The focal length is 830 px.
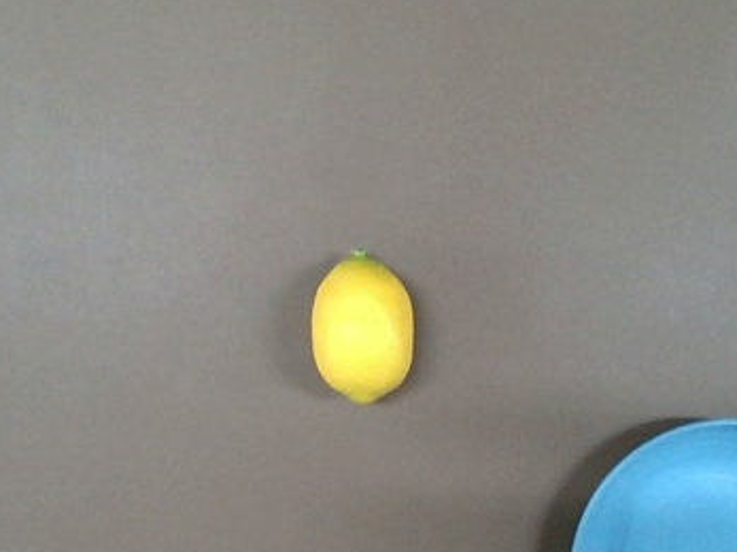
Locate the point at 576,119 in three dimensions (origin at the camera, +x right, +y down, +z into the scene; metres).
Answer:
(0.135, -0.101, 0.552)

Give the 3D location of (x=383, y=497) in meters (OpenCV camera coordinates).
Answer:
(0.010, 0.147, 0.538)

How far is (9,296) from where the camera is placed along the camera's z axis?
52.9 centimetres

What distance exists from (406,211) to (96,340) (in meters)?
0.220

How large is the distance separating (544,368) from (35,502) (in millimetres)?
349

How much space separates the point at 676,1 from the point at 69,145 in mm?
406

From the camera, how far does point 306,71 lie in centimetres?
54.4

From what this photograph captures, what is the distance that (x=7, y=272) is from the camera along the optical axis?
0.529 meters

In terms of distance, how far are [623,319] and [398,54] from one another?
0.227 meters

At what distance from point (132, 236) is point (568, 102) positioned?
297 millimetres

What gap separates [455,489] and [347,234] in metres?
0.183

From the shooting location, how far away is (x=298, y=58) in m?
0.543

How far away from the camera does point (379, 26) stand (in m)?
0.547

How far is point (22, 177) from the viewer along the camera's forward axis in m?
0.532

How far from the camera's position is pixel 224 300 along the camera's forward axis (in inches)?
21.11

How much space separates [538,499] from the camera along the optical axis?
0.543 meters

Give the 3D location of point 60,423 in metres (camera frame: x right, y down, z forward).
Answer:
(-0.204, 0.097, 0.528)

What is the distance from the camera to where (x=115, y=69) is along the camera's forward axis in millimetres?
537
